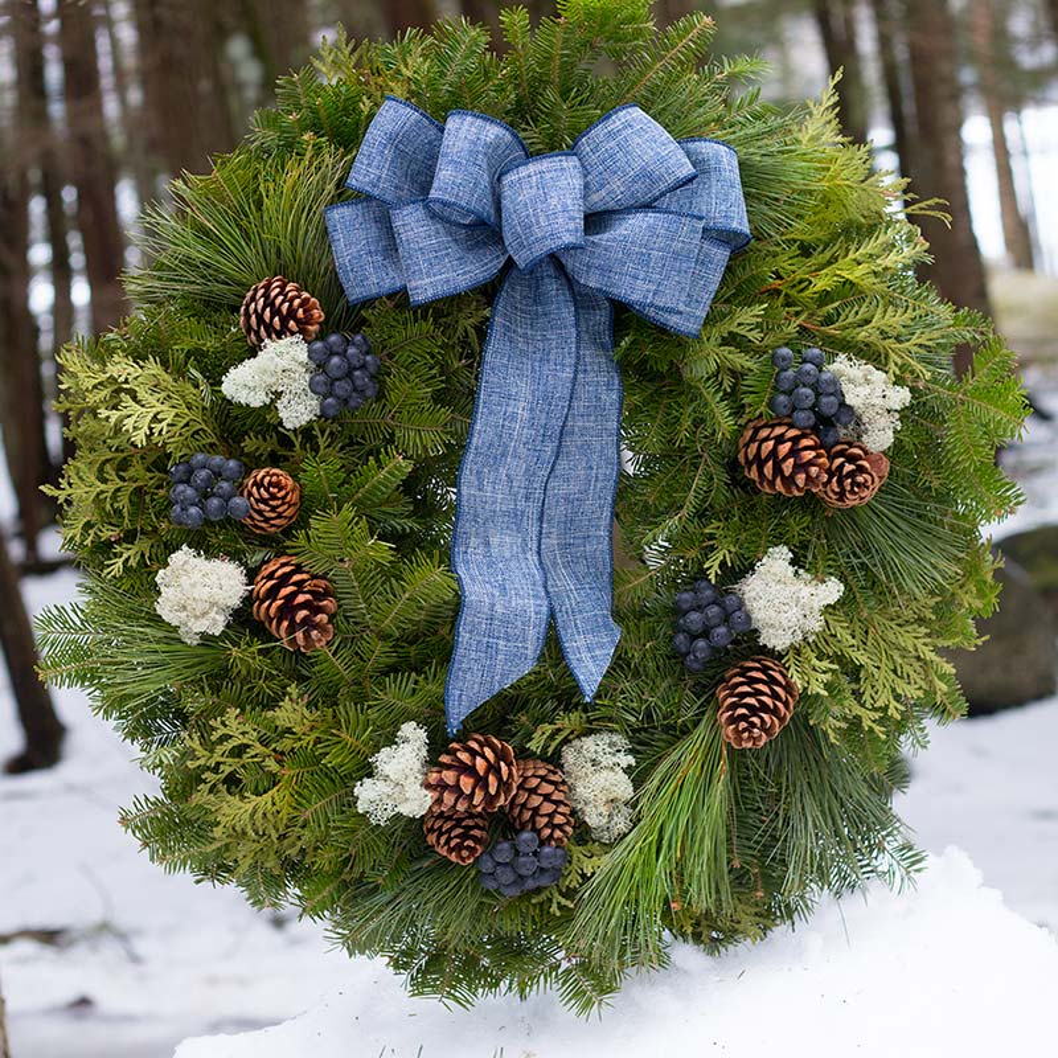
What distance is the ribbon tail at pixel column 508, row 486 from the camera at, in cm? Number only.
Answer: 102.4
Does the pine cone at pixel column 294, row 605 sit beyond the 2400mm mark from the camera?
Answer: No
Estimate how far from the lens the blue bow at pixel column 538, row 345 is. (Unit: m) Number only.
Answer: 1.031
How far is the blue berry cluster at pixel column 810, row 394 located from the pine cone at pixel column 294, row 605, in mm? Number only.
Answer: 325
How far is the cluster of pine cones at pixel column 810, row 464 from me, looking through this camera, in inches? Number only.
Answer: 39.2
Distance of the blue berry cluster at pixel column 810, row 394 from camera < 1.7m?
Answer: Yes
